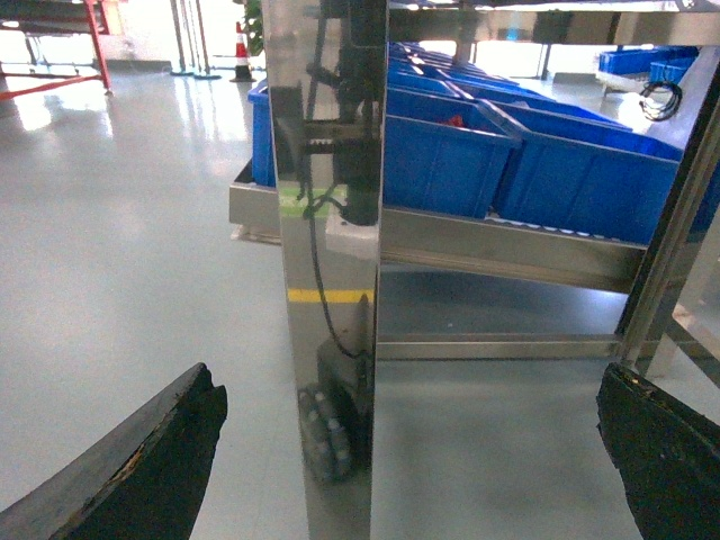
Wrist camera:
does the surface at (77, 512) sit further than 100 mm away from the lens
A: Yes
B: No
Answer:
B
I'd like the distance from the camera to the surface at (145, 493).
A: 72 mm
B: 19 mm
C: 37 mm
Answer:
A
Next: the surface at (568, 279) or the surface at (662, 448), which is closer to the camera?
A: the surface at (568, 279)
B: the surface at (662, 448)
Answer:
B
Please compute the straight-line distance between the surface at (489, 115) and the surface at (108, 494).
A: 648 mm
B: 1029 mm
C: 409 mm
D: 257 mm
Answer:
B
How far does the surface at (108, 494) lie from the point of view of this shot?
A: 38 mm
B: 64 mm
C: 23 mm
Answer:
B
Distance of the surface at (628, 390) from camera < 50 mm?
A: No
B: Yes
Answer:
A
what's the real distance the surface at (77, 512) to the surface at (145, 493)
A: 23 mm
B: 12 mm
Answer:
B
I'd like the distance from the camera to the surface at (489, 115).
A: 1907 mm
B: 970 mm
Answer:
B
